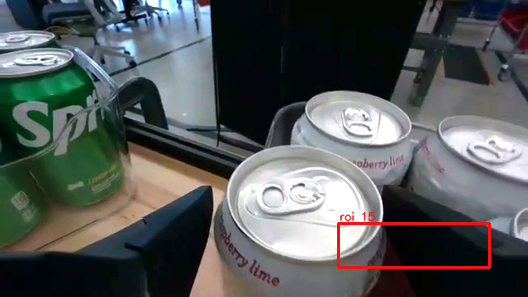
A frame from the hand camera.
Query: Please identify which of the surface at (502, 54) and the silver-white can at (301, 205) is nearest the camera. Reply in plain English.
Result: Between the surface at (502, 54) and the silver-white can at (301, 205), the one that comes first in depth is the silver-white can at (301, 205).
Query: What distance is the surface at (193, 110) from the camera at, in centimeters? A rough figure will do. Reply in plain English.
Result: The surface at (193, 110) is at a depth of 200 centimetres.
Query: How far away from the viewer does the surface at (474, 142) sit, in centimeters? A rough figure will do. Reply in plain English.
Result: In this image, the depth of the surface at (474, 142) is roughly 13 centimetres.
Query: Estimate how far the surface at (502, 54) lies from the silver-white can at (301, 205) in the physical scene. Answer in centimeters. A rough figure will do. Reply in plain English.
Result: In the real scene, the silver-white can at (301, 205) and the surface at (502, 54) are separated by 390 centimetres, point to point.
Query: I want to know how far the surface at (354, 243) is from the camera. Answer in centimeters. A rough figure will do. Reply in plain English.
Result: From the lens, the surface at (354, 243) is about 8 centimetres away.
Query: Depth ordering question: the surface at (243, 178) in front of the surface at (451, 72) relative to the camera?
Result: yes
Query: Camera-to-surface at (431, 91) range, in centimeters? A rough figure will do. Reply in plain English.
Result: The camera sees the surface at (431, 91) at a depth of 235 centimetres.
